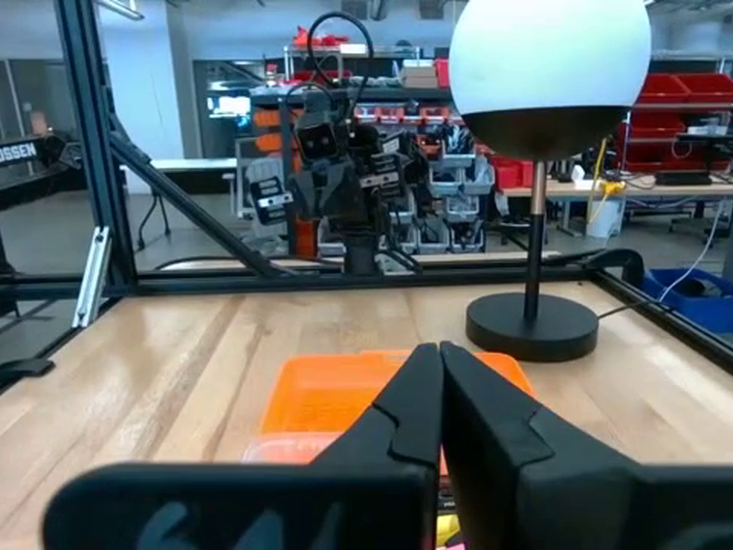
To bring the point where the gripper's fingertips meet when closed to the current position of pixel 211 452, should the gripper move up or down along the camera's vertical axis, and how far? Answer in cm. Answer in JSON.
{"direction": "down", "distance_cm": 12.0}

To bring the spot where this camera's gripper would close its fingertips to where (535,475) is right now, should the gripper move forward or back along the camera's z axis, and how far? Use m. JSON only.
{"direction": "back", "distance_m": 0.054}

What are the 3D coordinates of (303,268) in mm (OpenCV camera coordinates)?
(-101, -11, 807)

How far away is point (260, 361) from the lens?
1.754 feet

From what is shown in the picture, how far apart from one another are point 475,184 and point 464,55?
1.769 m

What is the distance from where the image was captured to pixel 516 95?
0.444 meters

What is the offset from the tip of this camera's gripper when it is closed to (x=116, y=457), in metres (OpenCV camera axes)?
(-0.208, 0.122, 0.281)

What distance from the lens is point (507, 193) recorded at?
7.272ft

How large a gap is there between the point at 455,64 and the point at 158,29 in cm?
481.6

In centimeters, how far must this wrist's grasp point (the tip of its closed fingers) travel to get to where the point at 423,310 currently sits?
55.2

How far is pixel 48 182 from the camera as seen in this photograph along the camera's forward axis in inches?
29.16

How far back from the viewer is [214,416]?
17.28 inches

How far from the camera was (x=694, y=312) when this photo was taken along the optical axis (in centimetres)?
220.2

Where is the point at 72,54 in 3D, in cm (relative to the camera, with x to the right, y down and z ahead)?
(-37.8, -28.4, 65.2)

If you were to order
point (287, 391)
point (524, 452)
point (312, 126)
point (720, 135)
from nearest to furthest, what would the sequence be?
point (524, 452) → point (287, 391) → point (312, 126) → point (720, 135)

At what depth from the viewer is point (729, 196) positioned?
2238 mm

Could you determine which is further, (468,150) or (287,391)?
(468,150)

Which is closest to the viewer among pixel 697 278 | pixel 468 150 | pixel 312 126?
pixel 312 126

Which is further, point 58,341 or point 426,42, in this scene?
point 426,42

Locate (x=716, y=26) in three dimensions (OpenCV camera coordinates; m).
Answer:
(3.152, -2.232, 4.285)

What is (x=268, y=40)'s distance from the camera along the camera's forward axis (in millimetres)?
4523

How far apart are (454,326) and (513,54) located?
1.017 feet

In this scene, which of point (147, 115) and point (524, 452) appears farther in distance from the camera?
point (147, 115)

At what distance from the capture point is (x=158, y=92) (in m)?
4.523

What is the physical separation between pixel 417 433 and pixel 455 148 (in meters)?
2.234

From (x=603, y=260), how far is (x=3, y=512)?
2.471ft

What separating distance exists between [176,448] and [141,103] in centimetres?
484.2
